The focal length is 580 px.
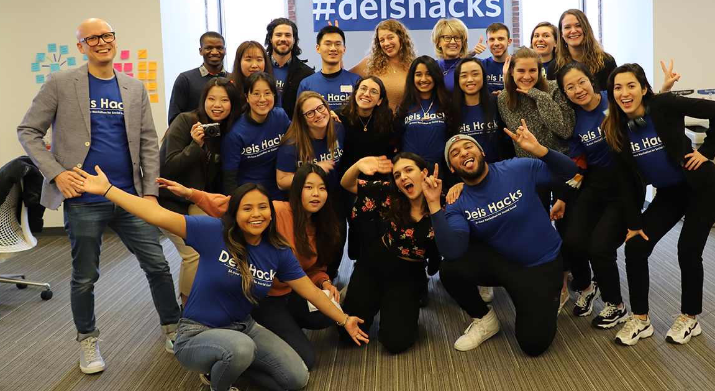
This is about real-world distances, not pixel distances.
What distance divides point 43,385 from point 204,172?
4.20 feet

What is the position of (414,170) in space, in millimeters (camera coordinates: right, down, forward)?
(277, -125, 2831)

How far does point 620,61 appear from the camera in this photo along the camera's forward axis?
6.31m

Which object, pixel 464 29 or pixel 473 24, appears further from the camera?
pixel 473 24

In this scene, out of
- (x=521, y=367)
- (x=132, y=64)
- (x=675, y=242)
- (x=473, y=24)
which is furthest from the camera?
(x=473, y=24)

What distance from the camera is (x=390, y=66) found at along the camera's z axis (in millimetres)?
3695

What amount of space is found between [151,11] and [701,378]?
5.25 meters

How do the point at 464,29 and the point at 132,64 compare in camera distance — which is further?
the point at 132,64

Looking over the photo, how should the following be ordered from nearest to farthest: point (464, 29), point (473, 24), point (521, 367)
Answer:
point (521, 367) → point (464, 29) → point (473, 24)

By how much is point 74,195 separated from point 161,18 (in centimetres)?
342

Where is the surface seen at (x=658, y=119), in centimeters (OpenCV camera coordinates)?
(140, -36, 268)

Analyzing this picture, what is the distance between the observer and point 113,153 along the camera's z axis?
275 centimetres

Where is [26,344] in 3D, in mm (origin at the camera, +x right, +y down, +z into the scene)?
(-1811, 812, 3156)

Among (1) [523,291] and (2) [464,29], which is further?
(2) [464,29]

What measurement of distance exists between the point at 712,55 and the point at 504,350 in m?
4.35

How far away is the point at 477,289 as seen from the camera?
299 centimetres

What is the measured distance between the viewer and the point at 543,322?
9.00 feet

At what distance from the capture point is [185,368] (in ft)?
8.49

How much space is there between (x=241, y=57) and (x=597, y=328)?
99.3 inches

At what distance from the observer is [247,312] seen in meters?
2.55

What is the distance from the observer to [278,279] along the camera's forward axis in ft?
8.91

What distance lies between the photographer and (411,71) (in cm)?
332

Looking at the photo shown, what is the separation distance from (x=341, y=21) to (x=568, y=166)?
4.52 m
